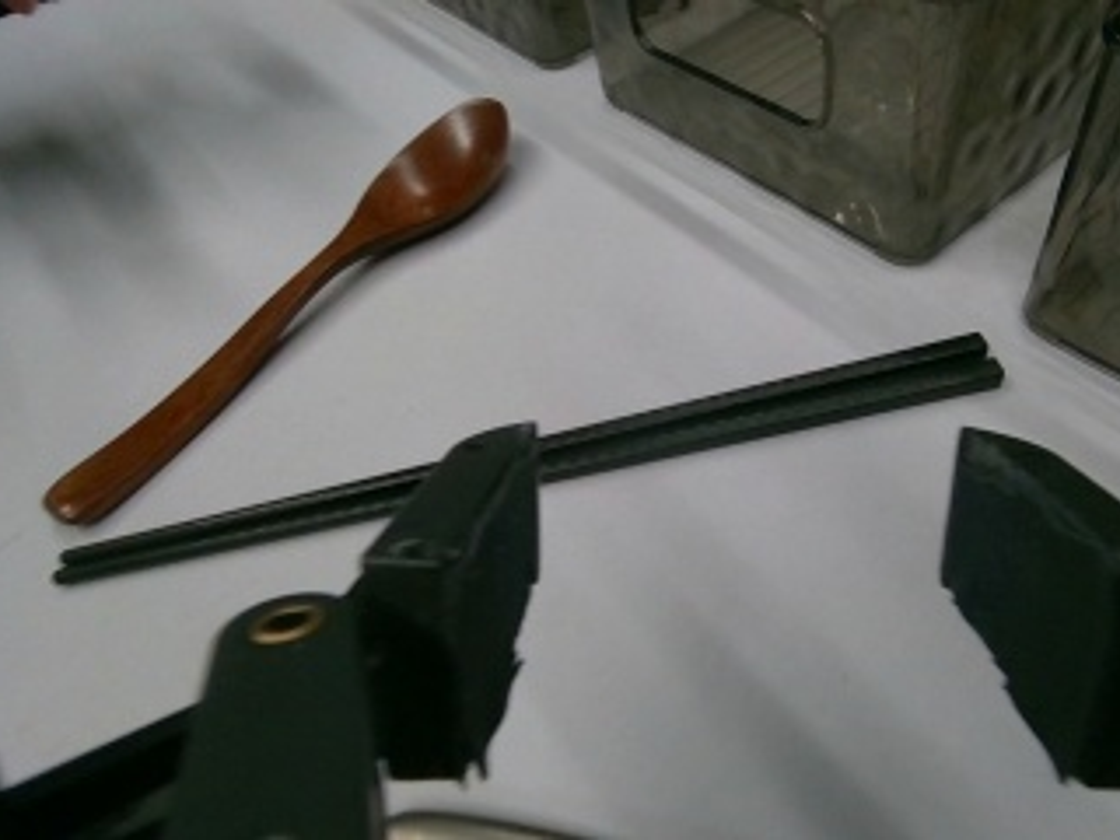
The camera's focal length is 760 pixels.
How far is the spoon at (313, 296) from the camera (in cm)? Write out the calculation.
Physical size ≈ 17.7 cm
Opposite edges: (76, 524), (505, 112)
Size in the image = √((505 - 76)² + (524 - 112)²) = 595 px
Depth = focal length × physical size / size in the image = 760 × 17.7 / 595 = 22.6 cm
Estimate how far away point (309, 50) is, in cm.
35.4
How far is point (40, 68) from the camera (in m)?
0.383
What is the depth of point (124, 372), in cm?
23.6
